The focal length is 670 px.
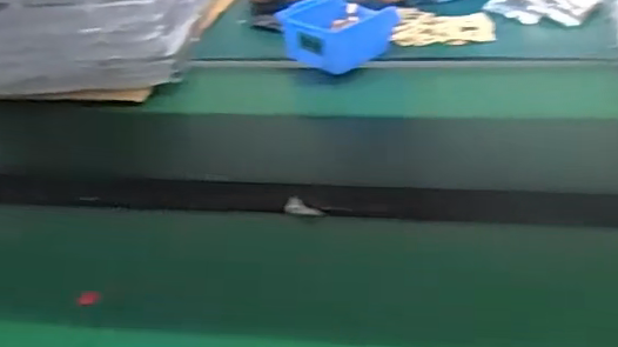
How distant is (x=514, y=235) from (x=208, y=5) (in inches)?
26.55

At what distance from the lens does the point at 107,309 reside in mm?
876

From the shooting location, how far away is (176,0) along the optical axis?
0.979 m

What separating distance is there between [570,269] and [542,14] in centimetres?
40.6

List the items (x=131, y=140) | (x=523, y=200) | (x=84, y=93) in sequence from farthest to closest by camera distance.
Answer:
(x=84, y=93), (x=131, y=140), (x=523, y=200)

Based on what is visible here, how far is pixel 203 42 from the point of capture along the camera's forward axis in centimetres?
119.3

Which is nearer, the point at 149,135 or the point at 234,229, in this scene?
the point at 149,135

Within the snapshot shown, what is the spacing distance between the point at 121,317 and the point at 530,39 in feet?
2.229

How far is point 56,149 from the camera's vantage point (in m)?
0.807

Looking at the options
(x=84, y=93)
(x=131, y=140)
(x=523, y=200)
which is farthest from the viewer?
(x=84, y=93)

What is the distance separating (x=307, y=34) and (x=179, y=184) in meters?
0.266

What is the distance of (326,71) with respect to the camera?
0.928 metres

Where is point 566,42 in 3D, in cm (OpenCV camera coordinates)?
(36.9, -18.7, 92.5)

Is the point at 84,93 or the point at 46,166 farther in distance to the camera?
the point at 84,93

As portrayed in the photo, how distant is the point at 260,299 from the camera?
100.8cm

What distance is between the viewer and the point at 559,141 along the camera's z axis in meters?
0.787

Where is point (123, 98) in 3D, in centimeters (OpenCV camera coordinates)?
(-24.7, -10.1, 93.6)

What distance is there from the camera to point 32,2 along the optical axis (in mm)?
896

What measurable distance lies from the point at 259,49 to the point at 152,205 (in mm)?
450

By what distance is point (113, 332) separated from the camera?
2.911 ft

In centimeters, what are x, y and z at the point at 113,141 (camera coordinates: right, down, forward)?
(-23.6, -3.9, 84.6)

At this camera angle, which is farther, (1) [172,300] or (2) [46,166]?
(1) [172,300]

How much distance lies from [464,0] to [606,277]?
0.584 meters
